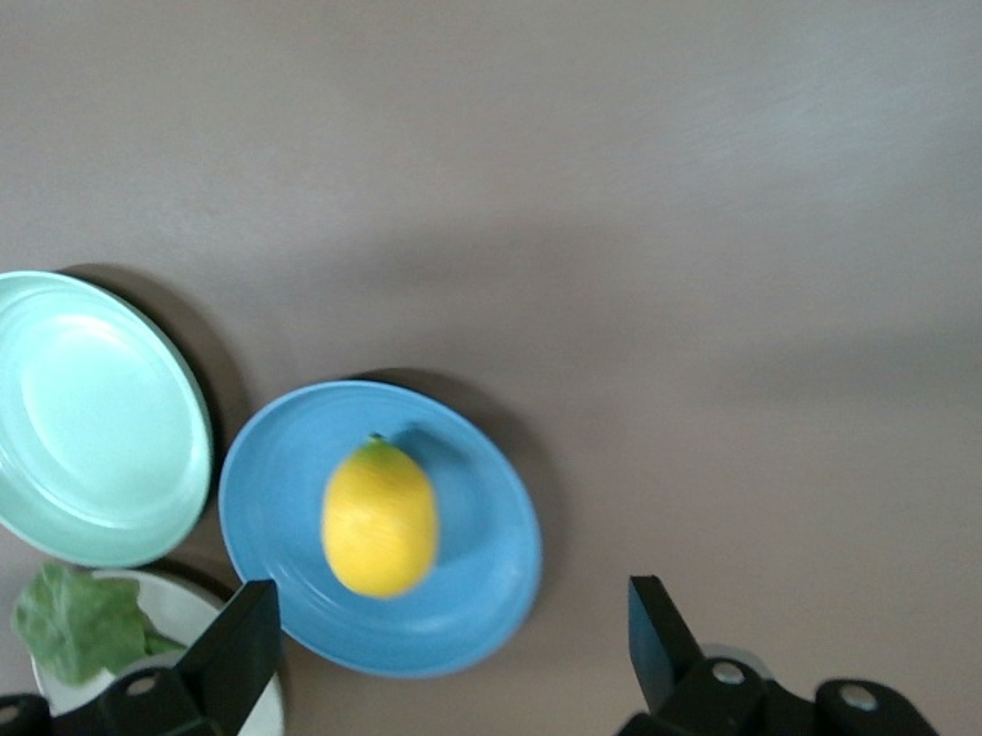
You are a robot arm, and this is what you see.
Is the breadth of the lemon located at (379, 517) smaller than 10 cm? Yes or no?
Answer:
yes
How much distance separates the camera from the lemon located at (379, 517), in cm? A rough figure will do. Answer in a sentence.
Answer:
From the lens, the lemon located at (379, 517) is about 31 cm away.
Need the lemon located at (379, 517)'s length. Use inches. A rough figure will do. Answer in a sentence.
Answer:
The longest measurement of the lemon located at (379, 517) is around 3 in.
